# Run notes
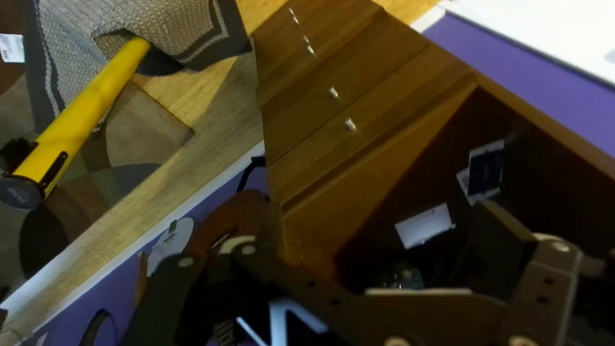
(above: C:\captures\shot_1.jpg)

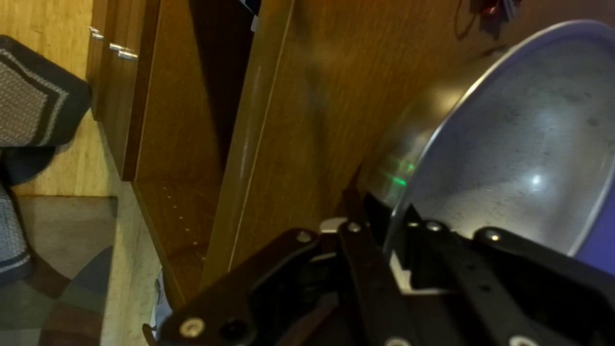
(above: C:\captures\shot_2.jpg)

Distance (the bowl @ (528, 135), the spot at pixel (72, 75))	151.9 cm.
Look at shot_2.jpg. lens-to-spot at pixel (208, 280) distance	20.8 cm.
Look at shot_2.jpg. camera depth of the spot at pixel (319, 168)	19.2 cm.
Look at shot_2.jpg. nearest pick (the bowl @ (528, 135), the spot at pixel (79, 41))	The bowl @ (528, 135).
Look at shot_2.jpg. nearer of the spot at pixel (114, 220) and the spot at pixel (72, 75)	The spot at pixel (72, 75).
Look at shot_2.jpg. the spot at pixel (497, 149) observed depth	21.7 cm.
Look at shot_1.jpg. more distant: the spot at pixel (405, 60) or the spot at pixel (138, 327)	The spot at pixel (405, 60).
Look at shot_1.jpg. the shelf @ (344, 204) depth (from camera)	55.1 cm.
